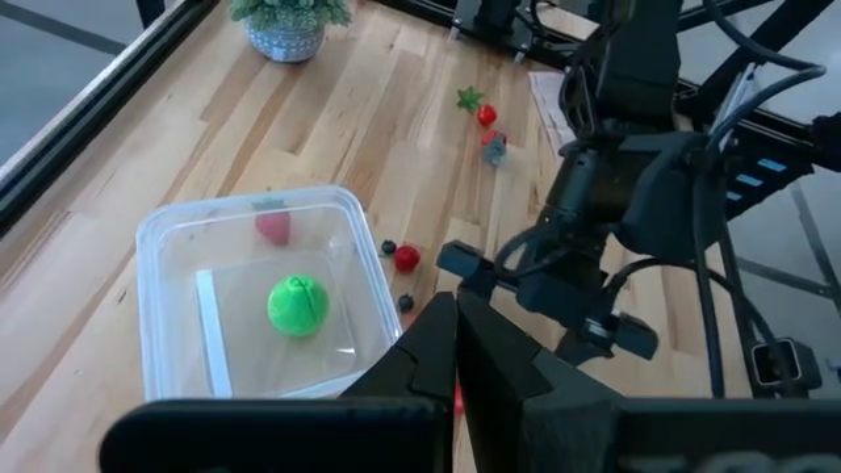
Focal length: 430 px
**In this image, is the green ball near (300, 305) narrower than 9 centimeters? Write 1 for yes and 0 for no.**
1

**I'd like the distance from the camera to the green ball near (300, 305). Measure in centimetres. No need to be exact.**
About 35 centimeters

**Work out how far the tupperware near (176, 237) is from the camera's viewpoint. Measure in centimetres. No need to be exact.**
About 38 centimeters

